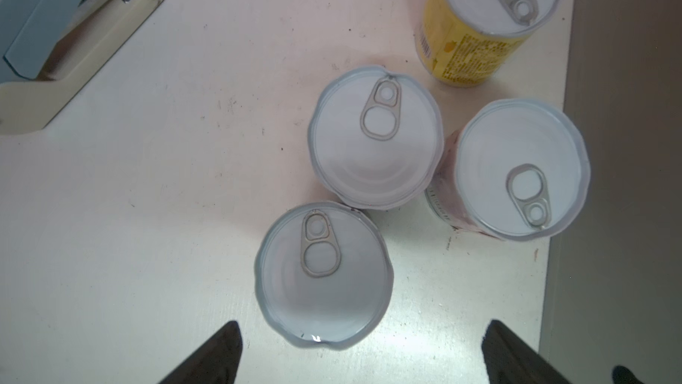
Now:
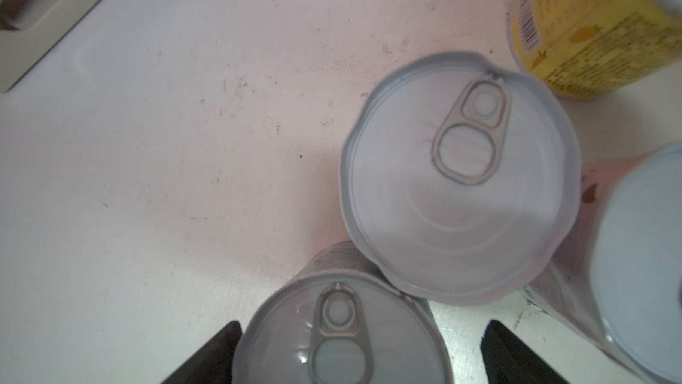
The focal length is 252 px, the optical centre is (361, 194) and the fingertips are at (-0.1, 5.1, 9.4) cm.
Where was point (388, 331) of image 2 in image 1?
[348, 233]
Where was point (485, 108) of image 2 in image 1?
[387, 95]
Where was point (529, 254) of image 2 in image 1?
[423, 175]
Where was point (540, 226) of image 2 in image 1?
[427, 158]
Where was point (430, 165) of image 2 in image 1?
[360, 132]
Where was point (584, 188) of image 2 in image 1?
[447, 133]
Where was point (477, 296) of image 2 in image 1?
[397, 204]
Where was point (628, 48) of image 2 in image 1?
[474, 53]
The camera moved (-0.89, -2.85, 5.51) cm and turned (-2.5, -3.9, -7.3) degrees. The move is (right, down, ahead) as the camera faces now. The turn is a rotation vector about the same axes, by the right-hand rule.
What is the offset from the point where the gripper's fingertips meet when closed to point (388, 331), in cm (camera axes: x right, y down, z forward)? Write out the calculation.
Match in image 1: (348, 233)
Lens distortion: small
Corrected for the turn = (348, 233) rotated by (2.5, 3.9, 7.3) degrees = (361, 221)
Parallax in y = 221 - 331 = -110 px
Pixels from centre = 221 - 194 = 27 px
Depth = (focal length × move down - pixels from centre × move ahead) / parallax = (252 × (-2.85) - 27 × 5.51) / (-110) = (-718.2 - 148.77) / (-110) = -866.97 / (-110) = 7.9 cm
Right of the camera ≈ 0.9 cm
Down from the camera ≈ 4.0 cm
Offset = (right, down, depth) - fingertips = (0.9, 4.0, 7.9) - (-0.1, 5.1, 9.4) = (1.0, -1.1, -1.5) cm
Would the fingertips close on that exact spot? maybe
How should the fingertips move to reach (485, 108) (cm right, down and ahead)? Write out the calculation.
Match in image 1: (387, 95)
Lens distortion: small
Corrected for the turn = (387, 95) rotated by (2.5, 3.9, 7.3) degrees = (419, 86)
Parallax in x = 419 - 485 = -66 px
Pixels from centre = 419 - 361 = 58 px
Depth = (focal length × move right - pixels from centre × move ahead) / parallax = (252 × (-0.89) - 58 × 5.51) / (-66) = (-224.28 - 319.58) / (-66) = -543.86 / (-66) = 8.2 cm
Right of the camera ≈ 4.1 cm
Down from the camera ≈ -2.6 cm
Offset = (right, down, depth) - fingertips = (4.1, -2.6, 8.2) - (-0.1, 5.1, 9.4) = (4.2, -7.7, -1.2) cm
Would the fingertips close on that exact spot? no
